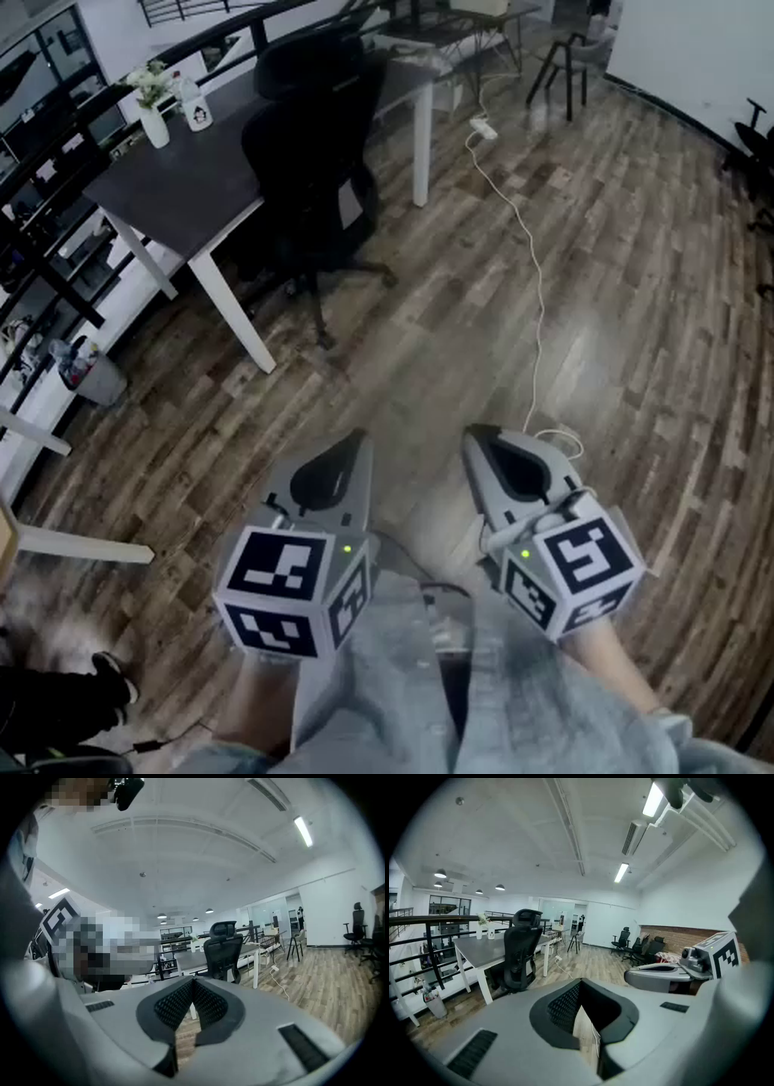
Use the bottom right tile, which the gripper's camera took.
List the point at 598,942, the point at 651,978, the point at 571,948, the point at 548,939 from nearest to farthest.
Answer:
the point at 651,978 < the point at 548,939 < the point at 571,948 < the point at 598,942

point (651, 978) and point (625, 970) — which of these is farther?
point (625, 970)

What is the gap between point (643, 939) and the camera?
2897 mm

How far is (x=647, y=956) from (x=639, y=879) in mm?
3060

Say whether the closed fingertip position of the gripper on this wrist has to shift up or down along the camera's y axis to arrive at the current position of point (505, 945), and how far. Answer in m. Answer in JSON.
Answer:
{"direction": "down", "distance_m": 0.056}

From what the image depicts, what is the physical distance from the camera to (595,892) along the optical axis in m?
3.951

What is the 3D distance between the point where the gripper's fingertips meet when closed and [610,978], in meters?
2.106

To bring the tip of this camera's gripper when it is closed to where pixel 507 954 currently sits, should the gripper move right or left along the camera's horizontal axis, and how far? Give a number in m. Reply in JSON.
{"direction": "left", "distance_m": 0.631}

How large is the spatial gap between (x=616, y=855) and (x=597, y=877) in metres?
1.671

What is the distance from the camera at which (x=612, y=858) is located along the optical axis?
242.6 centimetres

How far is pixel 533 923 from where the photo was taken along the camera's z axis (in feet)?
2.548

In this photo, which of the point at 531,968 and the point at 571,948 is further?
the point at 571,948

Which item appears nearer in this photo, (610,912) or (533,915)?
(533,915)

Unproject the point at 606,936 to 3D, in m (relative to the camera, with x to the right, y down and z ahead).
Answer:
(1.174, 0.226, 4.138)

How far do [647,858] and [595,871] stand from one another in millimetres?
2190

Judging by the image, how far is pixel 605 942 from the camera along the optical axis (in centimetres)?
417.1

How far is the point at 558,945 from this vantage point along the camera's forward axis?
3715 mm

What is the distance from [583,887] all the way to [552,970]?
3.697 m

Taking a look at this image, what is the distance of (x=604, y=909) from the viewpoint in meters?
4.044

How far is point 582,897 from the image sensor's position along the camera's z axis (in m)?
4.045

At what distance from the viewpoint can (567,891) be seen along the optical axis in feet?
13.408

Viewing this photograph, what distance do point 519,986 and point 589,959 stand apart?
2.276 meters

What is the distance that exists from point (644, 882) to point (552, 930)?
13.318 ft

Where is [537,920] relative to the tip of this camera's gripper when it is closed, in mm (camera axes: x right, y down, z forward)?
(-417, -158, 670)

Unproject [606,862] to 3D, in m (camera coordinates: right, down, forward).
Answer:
(0.906, -2.497, 2.741)

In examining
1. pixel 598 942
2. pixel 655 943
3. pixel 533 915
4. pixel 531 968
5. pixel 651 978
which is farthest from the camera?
pixel 598 942

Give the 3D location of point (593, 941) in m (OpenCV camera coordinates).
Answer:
(0.595, 0.459, 4.262)
